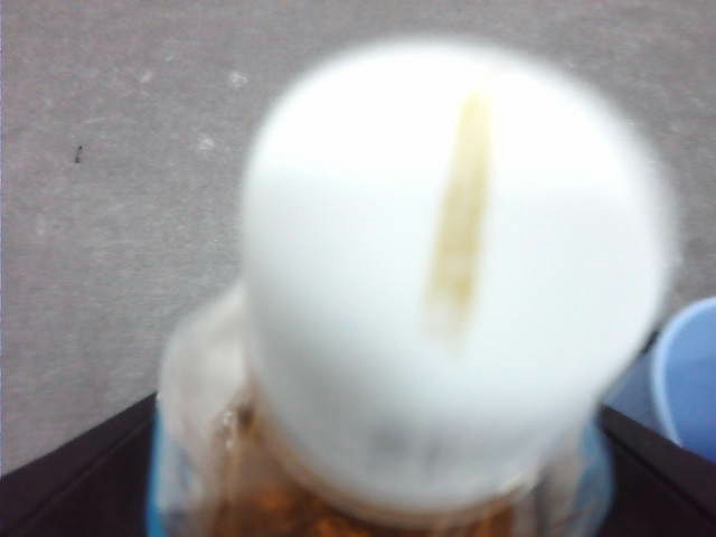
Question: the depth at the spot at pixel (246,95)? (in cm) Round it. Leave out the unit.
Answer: 38

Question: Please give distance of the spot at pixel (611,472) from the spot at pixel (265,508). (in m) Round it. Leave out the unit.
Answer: 0.07

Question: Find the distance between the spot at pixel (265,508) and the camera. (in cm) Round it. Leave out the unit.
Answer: 11

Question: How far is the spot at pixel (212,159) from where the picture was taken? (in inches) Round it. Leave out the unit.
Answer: 13

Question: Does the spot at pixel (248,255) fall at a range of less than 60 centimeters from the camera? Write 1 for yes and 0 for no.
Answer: 1

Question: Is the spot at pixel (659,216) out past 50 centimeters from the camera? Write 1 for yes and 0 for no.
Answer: 0

